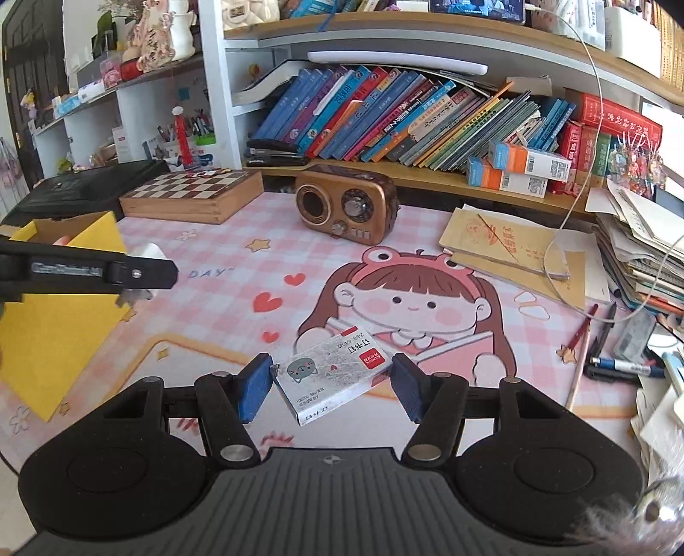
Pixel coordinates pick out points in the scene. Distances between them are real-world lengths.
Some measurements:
direct distance the spot at (x=514, y=338)–the spot at (x=148, y=149) ... 993 mm
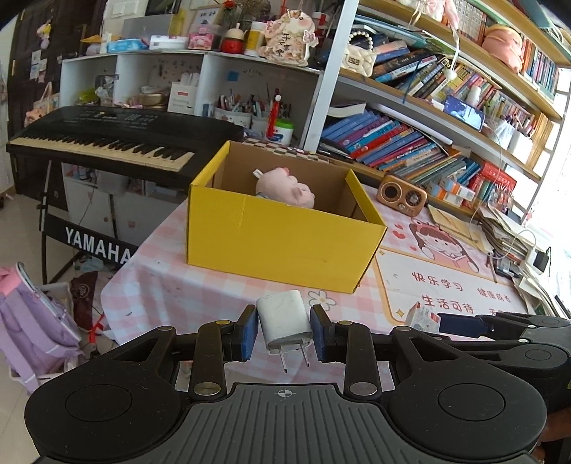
direct distance the spot at (x=150, y=190)–the spot at (x=473, y=164) ... 1310 mm
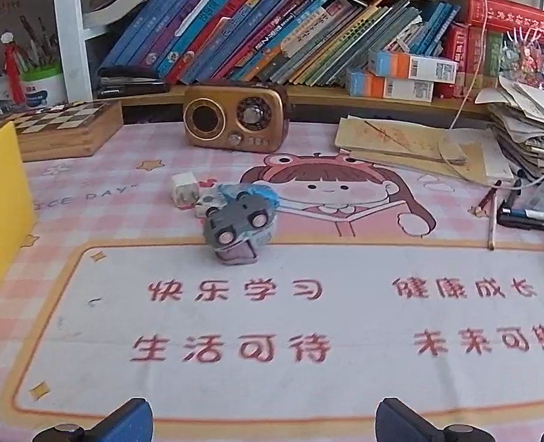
direct distance the spot at (x=9, y=316)–the spot at (x=149, y=81) ... 539 mm
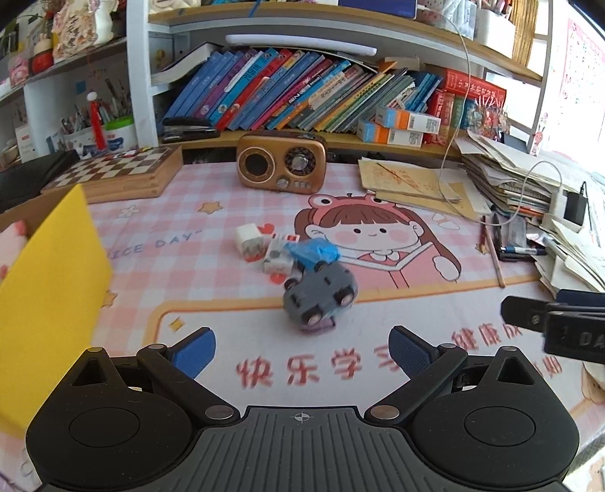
direct distance the spot at (x=523, y=253)–the spot at (x=109, y=309) ... 546 mm
